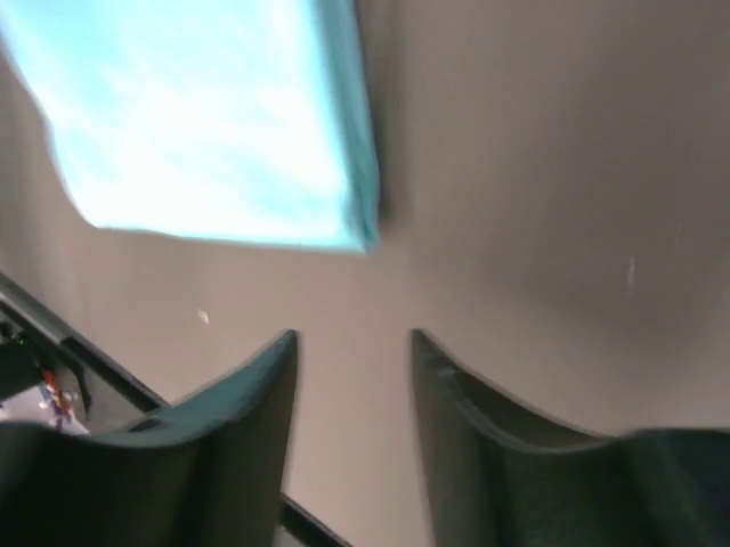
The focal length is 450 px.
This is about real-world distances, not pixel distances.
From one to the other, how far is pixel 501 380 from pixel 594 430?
0.123ft

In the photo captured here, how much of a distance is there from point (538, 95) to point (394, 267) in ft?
0.280

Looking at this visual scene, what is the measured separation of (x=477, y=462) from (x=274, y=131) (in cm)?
14.8

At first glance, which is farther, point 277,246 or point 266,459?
point 277,246

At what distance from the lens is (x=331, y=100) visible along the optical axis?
161 mm

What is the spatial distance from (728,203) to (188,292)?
0.908ft

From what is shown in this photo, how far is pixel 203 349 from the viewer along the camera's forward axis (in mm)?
308

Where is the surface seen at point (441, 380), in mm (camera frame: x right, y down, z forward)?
(17, 23, 99)

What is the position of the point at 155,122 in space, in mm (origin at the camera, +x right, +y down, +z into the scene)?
(-98, -73, 208)

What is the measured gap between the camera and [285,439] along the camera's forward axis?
11.1 cm

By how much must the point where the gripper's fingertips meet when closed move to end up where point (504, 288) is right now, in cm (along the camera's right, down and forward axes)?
(5.5, -1.6, 1.5)

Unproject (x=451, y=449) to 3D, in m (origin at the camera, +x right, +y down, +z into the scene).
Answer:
(0.015, 0.030, 0.077)

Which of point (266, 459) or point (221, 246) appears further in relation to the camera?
point (221, 246)

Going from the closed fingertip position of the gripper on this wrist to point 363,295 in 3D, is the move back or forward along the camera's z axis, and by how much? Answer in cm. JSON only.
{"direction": "forward", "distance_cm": 5.7}

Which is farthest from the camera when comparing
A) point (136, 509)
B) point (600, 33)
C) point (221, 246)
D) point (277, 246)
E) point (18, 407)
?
point (18, 407)

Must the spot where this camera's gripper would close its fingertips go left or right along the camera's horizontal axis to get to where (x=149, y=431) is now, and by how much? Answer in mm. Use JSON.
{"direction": "left", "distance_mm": 29}

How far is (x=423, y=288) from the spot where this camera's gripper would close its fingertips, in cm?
4.8

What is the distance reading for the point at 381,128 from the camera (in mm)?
169

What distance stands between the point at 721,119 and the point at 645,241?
3.6 cm

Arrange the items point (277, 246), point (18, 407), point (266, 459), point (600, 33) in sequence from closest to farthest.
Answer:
1. point (266, 459)
2. point (600, 33)
3. point (277, 246)
4. point (18, 407)

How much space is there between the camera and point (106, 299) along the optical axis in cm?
37.1

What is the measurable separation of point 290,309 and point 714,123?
0.621ft

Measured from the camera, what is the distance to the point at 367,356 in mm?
218

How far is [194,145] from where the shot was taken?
0.654 feet

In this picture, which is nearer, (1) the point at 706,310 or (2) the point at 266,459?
(2) the point at 266,459

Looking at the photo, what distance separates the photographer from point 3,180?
407mm

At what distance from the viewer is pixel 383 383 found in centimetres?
21.9
